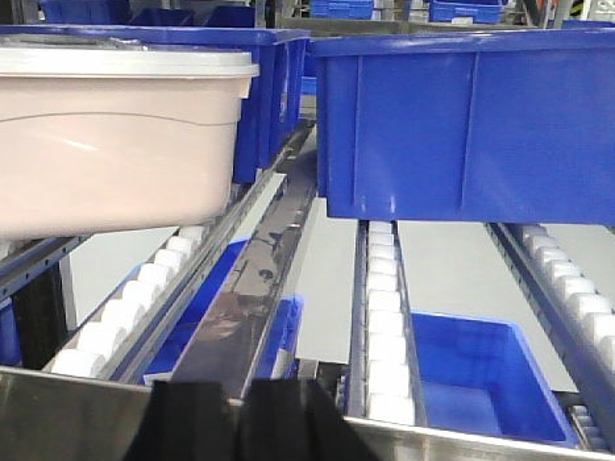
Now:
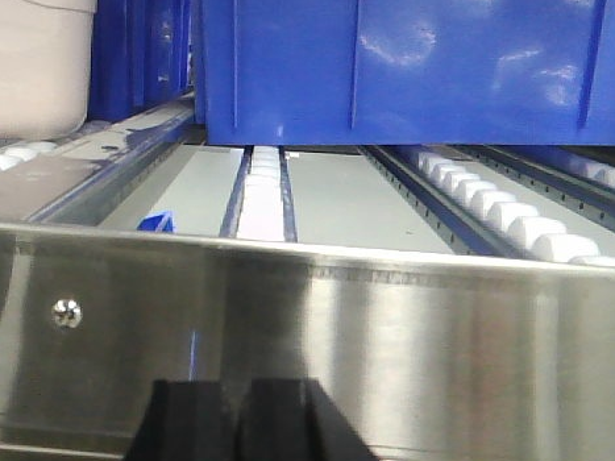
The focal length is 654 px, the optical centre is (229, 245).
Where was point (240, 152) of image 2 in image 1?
[356, 222]
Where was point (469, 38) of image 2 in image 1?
[577, 132]
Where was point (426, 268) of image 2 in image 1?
[516, 452]
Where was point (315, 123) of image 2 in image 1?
[426, 202]
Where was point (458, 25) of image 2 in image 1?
[567, 120]
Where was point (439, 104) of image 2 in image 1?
[545, 188]
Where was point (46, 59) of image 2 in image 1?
[200, 165]
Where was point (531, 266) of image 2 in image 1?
[597, 458]
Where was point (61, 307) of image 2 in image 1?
hidden
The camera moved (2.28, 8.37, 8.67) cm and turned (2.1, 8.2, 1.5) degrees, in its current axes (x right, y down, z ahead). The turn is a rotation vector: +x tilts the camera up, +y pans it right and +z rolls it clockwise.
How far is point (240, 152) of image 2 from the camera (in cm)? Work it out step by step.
In image 1: (356, 222)
Lens distortion: small
Corrected for the turn = (356, 222) rotated by (-2.1, -8.2, -1.5) degrees = (260, 244)
Shift in y = 244 - 152 = 92 px
Pixels from centre = 244 - 245 = -1 px
Depth = (focal length * move down - pixels from centre * move ahead) / shift = (654 * 8.37 - (-1) * 8.67) / 92 = (5473.98 - (-8.67)) / 92 = 5482.65 / 92 = 59.6 cm
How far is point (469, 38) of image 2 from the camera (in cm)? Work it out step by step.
In image 1: (577, 132)
Lens distortion: small
Corrected for the turn = (577, 132) rotated by (-2.1, -8.2, -1.5) degrees = (461, 155)
Shift in y = 155 - 38 = 117 px
Pixels from centre = 155 - 245 = -90 px
Depth = (focal length * move down - pixels from centre * move ahead) / shift = (654 * 8.37 - (-90) * 8.67) / 117 = (5473.98 - (-780.3)) / 117 = 6254.28 / 117 = 53.5 cm
